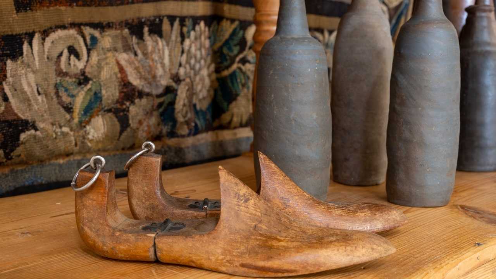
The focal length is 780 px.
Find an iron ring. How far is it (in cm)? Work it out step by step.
Position in the image: (89, 182)
Edges: (72, 188), (104, 161)
Apparent span = sqrt((104 - 72)^2 + (188 - 161)^2) = 42 px
True span: about 3.2 cm
Depth = focal length * true span / apparent span = 780 * 3.2 / 42 = 59.4 cm
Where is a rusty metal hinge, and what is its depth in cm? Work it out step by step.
Position in the image: (164, 226)
Edges: (141, 228), (185, 224)
Apparent span = sqrt((185 - 141)^2 + (228 - 224)^2) = 44 px
True span: about 3.6 cm
Depth = focal length * true span / apparent span = 780 * 3.6 / 44 = 63.8 cm
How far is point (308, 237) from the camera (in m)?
0.596
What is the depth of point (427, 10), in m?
0.757
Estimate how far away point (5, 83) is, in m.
0.859
